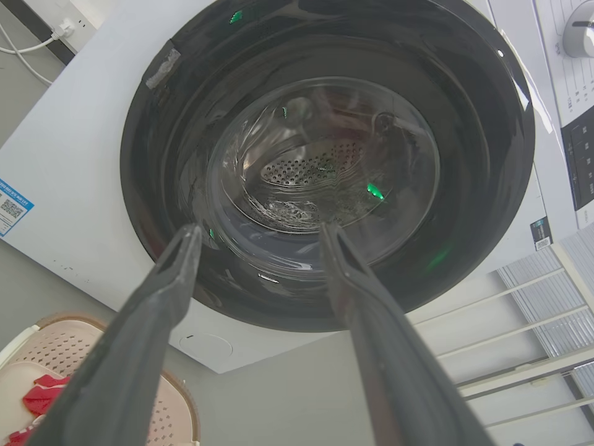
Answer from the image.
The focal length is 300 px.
How far is the spot at pixel (471,141) from where the picture was taken in millimeters? 365 mm.
the depth at the spot at pixel (247,66) in millimeters? 302 mm.
Can you tell how far the spot at pixel (218,82) is from the camera in millimeters? 306 mm.
distance camera the spot at pixel (547,48)
Answer in millimeters. 353 mm.
What distance is the spot at pixel (383,19) from the camera at in millimeters? 283 mm.
I want to know how far the spot at pixel (247,66) is from the spot at pixel (333,24). Answer in millimeters. 91 mm.
